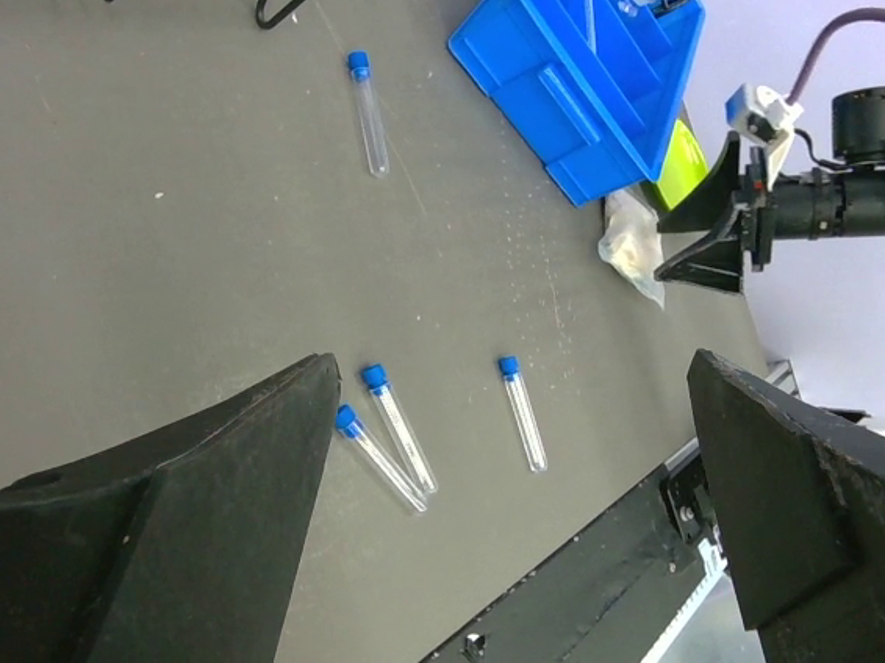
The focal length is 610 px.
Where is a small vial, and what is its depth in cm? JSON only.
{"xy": [507, 365], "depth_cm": 44.6}
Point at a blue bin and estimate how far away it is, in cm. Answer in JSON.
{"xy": [594, 114], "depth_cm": 48.6}
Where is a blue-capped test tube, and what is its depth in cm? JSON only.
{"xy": [376, 377], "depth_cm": 36.1}
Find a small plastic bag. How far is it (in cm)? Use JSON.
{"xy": [629, 247], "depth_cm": 58.5}
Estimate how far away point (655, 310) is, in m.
0.64
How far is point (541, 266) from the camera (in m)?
0.52
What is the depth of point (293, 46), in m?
0.39
